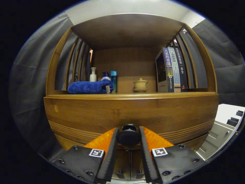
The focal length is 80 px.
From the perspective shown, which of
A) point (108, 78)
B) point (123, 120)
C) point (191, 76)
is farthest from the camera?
point (108, 78)

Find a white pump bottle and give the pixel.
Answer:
(93, 74)

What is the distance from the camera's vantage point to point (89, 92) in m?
0.306

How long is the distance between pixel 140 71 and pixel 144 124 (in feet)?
1.532

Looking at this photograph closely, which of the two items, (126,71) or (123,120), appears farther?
(126,71)

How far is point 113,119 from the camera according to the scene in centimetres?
16.2

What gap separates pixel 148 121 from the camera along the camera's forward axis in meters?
0.154

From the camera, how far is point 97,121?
165 mm

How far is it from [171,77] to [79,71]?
475 mm

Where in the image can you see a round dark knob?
(128,136)

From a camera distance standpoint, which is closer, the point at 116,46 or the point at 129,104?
the point at 129,104

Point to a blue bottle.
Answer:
(114, 80)

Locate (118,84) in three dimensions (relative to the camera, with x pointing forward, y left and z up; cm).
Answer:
(55.9, 2.6, 5.8)

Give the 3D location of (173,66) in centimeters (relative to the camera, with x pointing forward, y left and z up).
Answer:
(31.2, -22.6, 13.5)

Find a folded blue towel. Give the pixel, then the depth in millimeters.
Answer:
(90, 87), 307 millimeters

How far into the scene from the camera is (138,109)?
0.157 m

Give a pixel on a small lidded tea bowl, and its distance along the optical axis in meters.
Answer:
(140, 84), 0.448 meters

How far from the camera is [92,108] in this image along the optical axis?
0.546ft

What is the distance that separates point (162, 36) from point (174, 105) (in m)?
0.506

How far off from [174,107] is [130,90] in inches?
15.85

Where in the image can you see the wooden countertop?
(127,95)

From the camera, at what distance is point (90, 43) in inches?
18.53

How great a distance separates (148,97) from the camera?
158 millimetres
